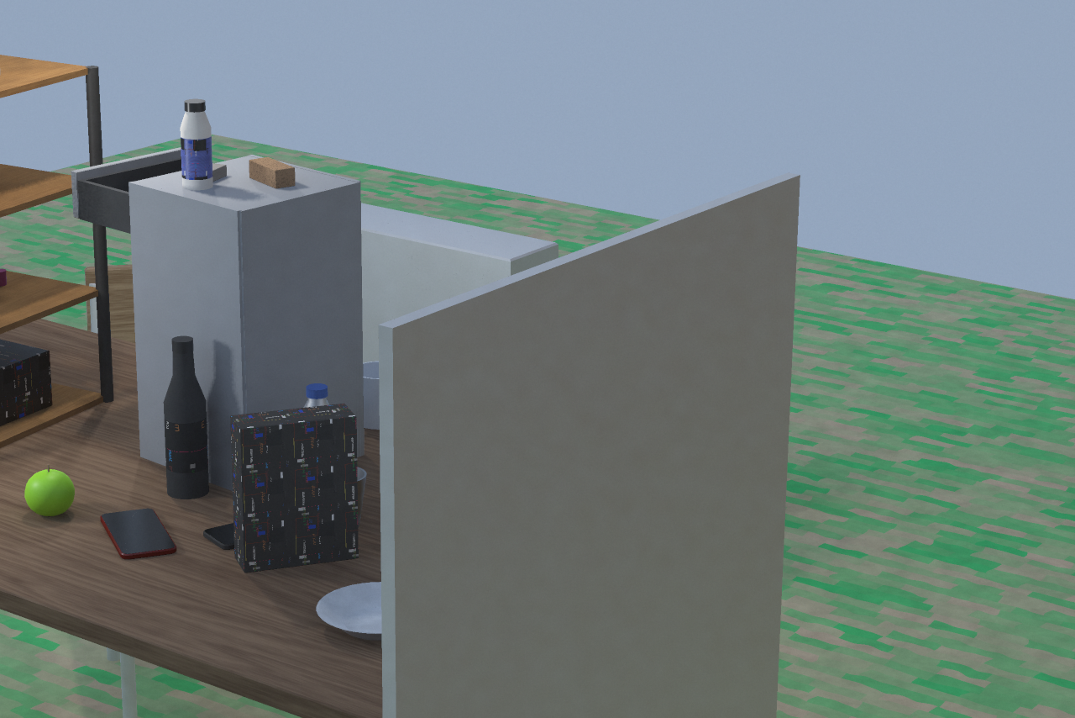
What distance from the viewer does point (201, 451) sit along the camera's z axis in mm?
3523

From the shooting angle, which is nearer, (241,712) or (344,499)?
(344,499)

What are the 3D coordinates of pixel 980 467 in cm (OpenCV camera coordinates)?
(113.3, 27.6, 631.6)

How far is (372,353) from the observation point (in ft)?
16.995

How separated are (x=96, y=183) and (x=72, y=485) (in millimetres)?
475

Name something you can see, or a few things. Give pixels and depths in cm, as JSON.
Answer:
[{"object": "bottle", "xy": [196, 146], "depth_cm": 350.5}]

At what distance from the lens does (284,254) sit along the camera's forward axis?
3497mm

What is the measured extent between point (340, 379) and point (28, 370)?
0.529 metres

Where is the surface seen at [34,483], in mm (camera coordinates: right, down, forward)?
(-700, 173, 3439)

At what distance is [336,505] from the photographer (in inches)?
129.84

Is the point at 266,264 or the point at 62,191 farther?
the point at 62,191

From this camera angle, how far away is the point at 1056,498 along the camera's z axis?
6.108 meters

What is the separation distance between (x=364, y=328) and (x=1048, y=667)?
160.2cm

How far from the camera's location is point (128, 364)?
4110 millimetres

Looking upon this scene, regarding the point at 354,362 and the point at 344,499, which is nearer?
the point at 344,499

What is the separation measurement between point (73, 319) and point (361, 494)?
4191 millimetres

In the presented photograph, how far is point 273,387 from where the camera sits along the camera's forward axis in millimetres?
3537

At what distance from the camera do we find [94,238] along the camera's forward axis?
384.5 cm
